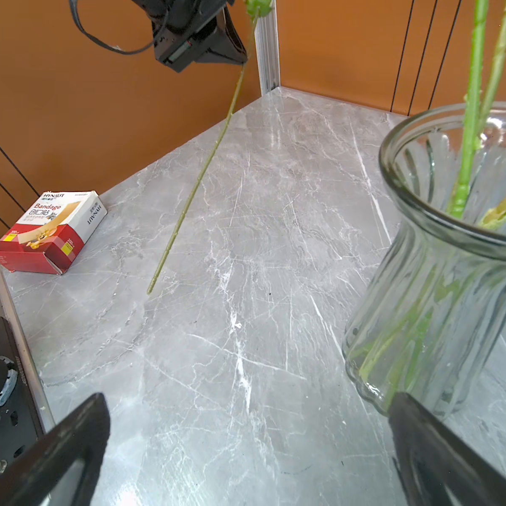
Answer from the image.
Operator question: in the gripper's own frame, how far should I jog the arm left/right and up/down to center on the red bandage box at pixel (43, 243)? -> 293 mm left, 97 mm down
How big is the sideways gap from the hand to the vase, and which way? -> 100 mm right
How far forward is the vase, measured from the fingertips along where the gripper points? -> approximately 53 mm
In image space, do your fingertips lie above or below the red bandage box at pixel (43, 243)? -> below
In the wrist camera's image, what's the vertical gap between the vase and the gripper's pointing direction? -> 15 mm up
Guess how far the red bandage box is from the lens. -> approximately 413 mm
